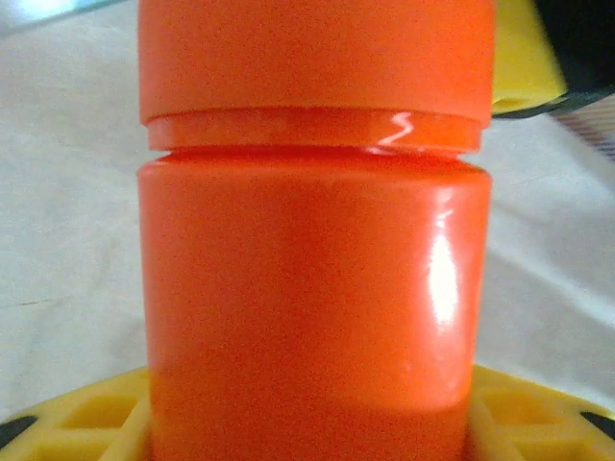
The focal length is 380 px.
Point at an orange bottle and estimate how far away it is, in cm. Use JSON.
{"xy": [314, 213], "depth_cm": 4.7}
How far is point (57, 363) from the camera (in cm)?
24.4
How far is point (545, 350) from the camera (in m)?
0.330
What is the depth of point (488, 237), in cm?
38.1
